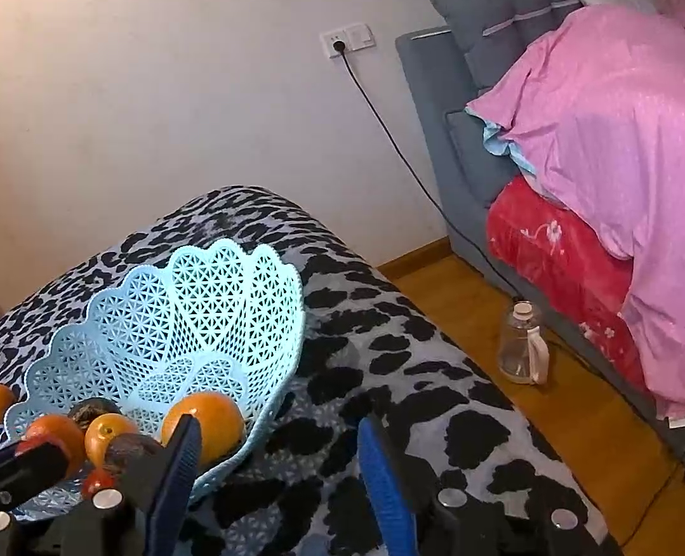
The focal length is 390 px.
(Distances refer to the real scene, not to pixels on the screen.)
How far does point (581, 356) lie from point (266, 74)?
1251 mm

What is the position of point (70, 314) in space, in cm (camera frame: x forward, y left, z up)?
(39.3, 32.9, -3.7)

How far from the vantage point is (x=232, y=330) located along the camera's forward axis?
0.26 meters

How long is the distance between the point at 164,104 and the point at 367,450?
123.8 centimetres

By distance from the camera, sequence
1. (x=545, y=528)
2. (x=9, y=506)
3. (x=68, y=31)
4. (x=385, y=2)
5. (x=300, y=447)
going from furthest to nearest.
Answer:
(x=385, y=2) > (x=68, y=31) > (x=300, y=447) > (x=9, y=506) > (x=545, y=528)

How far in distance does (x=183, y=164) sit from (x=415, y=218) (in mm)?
857

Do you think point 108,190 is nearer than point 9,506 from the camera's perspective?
No

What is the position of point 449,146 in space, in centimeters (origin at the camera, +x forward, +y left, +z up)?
(124.6, -37.3, 44.6)

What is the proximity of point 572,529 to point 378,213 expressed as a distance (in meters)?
1.39

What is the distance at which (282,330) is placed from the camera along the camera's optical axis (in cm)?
22.3

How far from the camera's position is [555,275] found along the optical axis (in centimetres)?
94.1

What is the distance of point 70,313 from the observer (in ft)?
1.29

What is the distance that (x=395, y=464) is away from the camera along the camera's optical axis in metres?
0.09

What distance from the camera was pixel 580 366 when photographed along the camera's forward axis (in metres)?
0.94

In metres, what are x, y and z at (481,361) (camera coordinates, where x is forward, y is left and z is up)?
(1.078, -0.414, -0.230)

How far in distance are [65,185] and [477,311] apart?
1421mm

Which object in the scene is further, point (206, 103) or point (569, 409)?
point (206, 103)

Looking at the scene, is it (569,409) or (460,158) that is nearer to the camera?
(569,409)

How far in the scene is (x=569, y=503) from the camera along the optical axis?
0.402ft

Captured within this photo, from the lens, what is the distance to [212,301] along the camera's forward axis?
0.27 metres

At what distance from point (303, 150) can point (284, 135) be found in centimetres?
8.2

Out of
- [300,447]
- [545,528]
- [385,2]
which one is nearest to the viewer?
[545,528]

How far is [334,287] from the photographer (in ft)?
0.95
